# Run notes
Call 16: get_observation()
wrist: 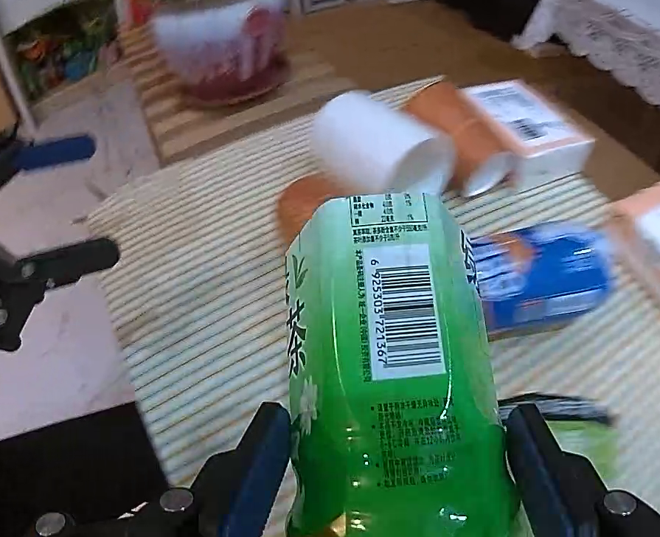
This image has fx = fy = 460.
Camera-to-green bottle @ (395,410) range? 4.0 inches
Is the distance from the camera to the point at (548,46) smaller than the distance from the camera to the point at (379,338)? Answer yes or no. No
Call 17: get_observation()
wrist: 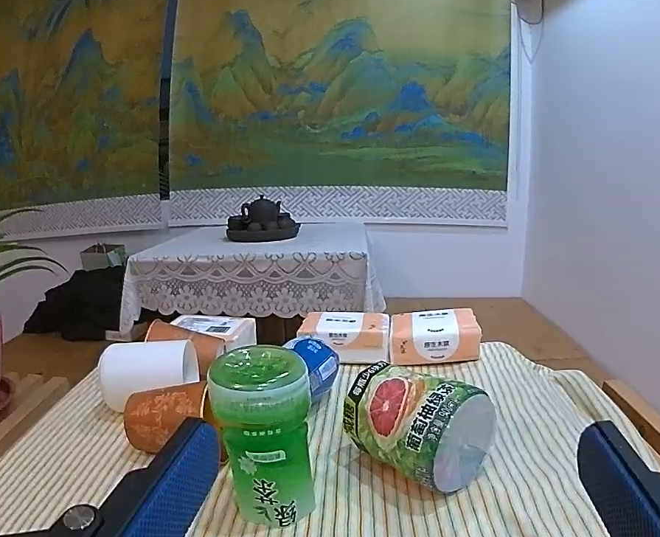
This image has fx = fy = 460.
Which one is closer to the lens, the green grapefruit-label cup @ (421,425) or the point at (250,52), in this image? The green grapefruit-label cup @ (421,425)
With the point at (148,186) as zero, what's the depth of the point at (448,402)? -63.7 inches
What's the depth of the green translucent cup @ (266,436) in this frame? 10.6 inches
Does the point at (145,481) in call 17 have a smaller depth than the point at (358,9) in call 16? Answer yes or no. Yes
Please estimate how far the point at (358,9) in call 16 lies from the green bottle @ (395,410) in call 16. 66.2 inches
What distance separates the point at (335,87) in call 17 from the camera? 71.3 inches
